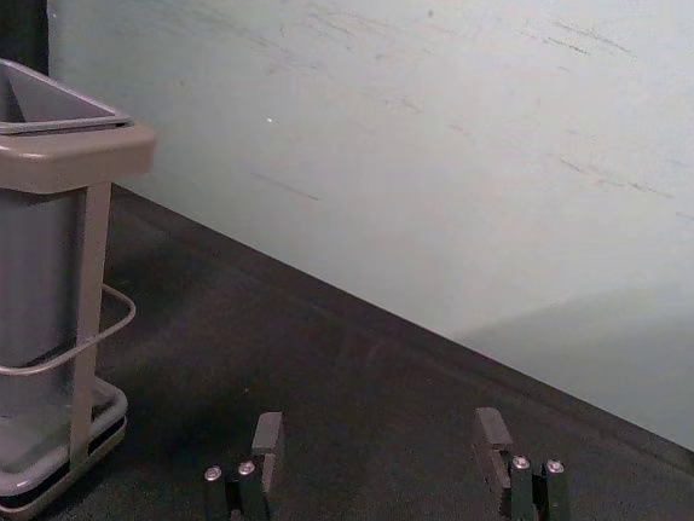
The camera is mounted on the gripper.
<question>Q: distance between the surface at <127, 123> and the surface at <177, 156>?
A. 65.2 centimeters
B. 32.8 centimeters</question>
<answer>A</answer>
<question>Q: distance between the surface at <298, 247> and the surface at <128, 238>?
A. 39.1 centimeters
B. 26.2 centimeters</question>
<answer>A</answer>
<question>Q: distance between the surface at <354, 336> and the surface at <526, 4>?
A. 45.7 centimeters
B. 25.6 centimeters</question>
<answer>A</answer>
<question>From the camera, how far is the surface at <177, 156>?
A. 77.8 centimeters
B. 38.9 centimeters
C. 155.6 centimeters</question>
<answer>A</answer>
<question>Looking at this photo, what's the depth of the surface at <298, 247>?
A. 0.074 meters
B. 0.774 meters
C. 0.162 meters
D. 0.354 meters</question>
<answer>B</answer>
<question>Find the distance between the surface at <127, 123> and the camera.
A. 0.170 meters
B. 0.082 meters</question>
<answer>A</answer>
